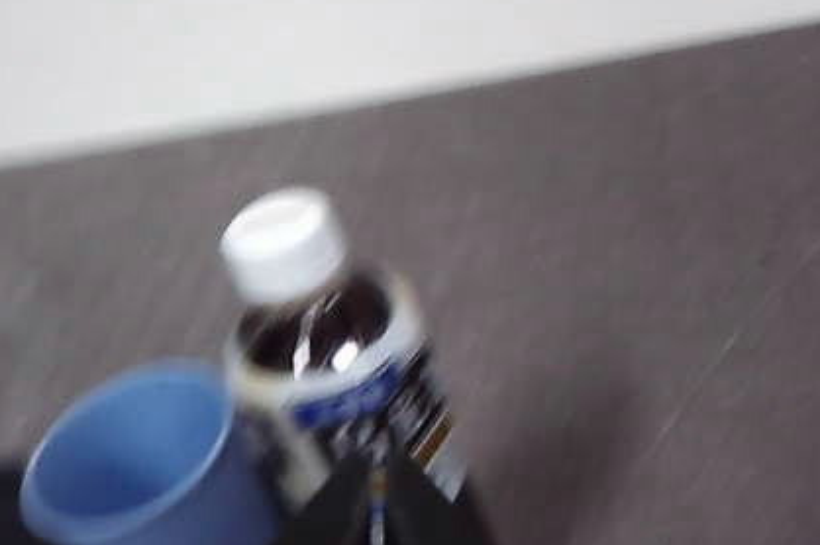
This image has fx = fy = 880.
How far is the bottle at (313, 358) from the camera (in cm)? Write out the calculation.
True size ≈ 6.0 cm
Opposite edges: (229, 383), (422, 328)
Apparent size = √((422 − 229)² + (383 − 328)²) = 201 px
Depth = focal length × true size ÷ apparent size = 880 × 6.0 ÷ 201 = 26.3 cm
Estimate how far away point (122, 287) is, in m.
0.646
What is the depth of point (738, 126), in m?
0.597
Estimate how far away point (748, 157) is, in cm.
56.7
